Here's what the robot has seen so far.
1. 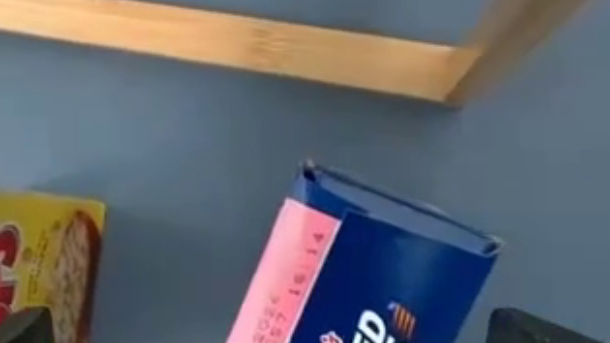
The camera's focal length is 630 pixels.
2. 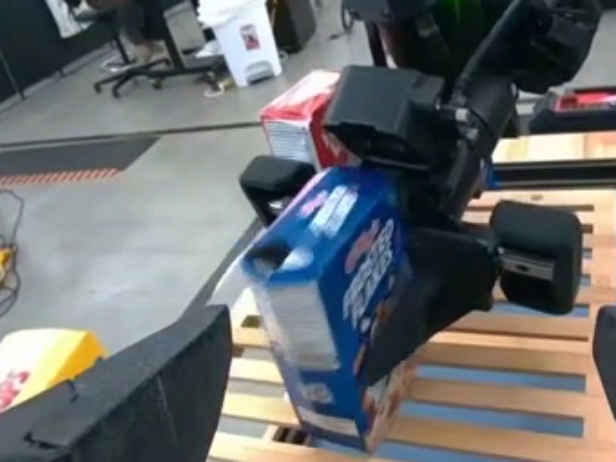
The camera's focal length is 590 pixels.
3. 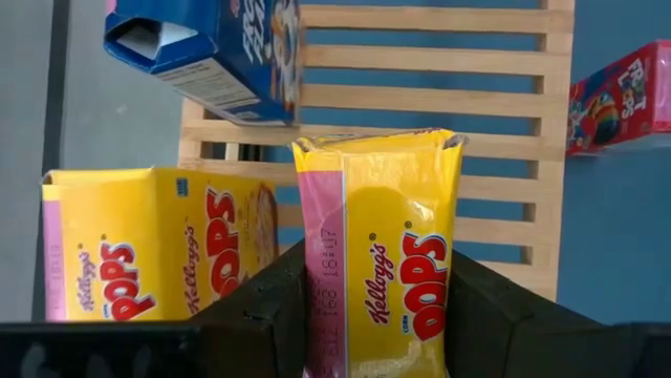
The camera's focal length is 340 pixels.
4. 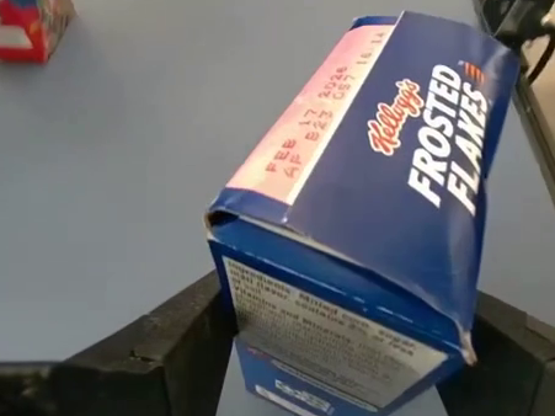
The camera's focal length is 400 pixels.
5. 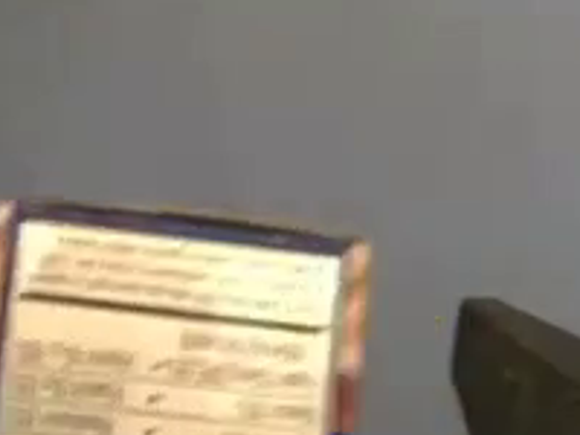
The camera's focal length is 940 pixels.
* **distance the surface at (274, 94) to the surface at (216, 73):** 1.2 centimetres.
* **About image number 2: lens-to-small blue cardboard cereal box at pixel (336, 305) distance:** 24.0 centimetres.
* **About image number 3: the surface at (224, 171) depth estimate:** 22.5 centimetres.
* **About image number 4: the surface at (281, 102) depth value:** 28.4 centimetres.
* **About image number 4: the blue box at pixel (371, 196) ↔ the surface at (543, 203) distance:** 22.7 centimetres.
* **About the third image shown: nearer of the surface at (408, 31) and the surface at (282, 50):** The surface at (282, 50).
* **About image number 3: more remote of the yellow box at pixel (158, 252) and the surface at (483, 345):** The yellow box at pixel (158, 252).
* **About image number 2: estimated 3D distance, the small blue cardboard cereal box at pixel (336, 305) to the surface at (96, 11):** 479.9 centimetres.
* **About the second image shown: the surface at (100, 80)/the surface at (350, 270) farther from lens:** The surface at (100, 80).
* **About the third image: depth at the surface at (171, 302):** 10.8 centimetres.
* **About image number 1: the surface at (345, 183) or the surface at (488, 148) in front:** The surface at (345, 183).
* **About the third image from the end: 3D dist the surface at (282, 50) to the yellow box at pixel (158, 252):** 11.7 centimetres.
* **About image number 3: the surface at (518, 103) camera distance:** 21.0 centimetres.
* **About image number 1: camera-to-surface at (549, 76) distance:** 23.5 centimetres.
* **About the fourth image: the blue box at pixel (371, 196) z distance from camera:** 7.0 centimetres.
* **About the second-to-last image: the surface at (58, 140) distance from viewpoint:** 26.3 centimetres.
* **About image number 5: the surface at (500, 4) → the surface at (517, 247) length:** 4.9 centimetres.
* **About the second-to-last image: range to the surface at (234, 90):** 29.0 centimetres.
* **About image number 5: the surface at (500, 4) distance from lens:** 19.7 centimetres.
